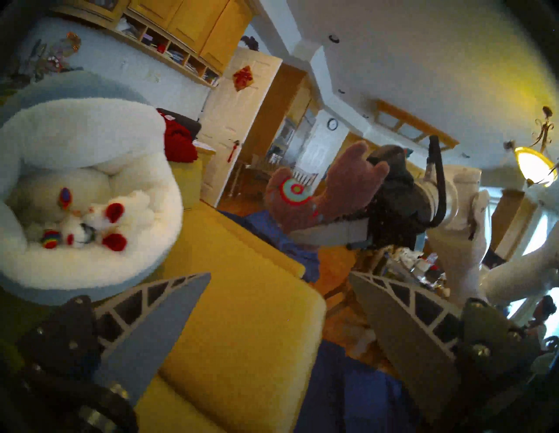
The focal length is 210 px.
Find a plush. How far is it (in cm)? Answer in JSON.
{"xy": [354, 179], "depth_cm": 16.9}
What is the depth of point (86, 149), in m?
0.298
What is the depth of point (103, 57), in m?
1.312
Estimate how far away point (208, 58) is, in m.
1.948
